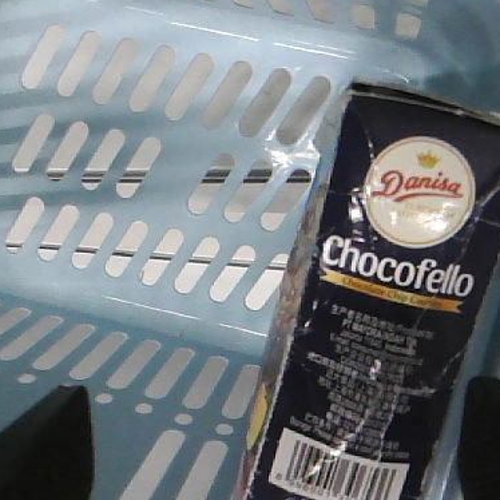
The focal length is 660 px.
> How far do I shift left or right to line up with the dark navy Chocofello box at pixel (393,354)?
Just about 2.5 centimetres right.
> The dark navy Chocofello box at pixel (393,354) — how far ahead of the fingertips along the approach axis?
The dark navy Chocofello box at pixel (393,354) is 1.9 centimetres ahead.
